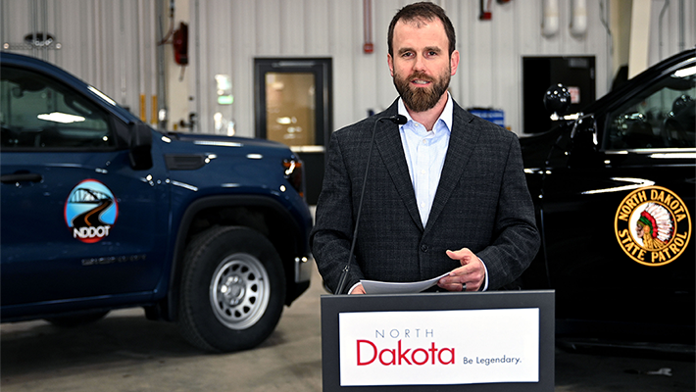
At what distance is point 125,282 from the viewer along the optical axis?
4211mm

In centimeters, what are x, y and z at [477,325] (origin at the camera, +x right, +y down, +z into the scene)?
(27, 27, 155)

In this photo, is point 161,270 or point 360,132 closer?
point 360,132

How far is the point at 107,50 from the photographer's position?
1220cm

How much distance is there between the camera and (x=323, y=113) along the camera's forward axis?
492 inches

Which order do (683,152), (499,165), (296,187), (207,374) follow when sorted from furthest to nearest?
1. (296,187)
2. (207,374)
3. (683,152)
4. (499,165)

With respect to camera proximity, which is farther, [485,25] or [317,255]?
[485,25]

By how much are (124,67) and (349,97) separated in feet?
12.0

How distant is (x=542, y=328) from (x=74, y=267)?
302 centimetres

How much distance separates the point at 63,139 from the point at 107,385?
134 centimetres

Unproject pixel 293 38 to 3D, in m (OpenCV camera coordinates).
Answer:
(-0.89, -2.57, 12.34)

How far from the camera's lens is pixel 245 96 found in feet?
40.5

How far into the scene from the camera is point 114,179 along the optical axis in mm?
4078

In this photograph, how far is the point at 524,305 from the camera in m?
1.54

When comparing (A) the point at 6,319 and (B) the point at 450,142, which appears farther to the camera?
(A) the point at 6,319

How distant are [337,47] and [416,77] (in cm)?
1090

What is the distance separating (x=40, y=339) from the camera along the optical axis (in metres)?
5.20

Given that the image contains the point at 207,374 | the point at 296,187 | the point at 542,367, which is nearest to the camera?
the point at 542,367

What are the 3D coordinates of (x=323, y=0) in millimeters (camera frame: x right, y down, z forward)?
(-394, -3205, 12391)

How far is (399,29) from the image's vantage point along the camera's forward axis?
1799mm

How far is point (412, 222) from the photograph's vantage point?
6.03 feet

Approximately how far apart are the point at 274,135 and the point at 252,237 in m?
7.83

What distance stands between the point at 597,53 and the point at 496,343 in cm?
1251
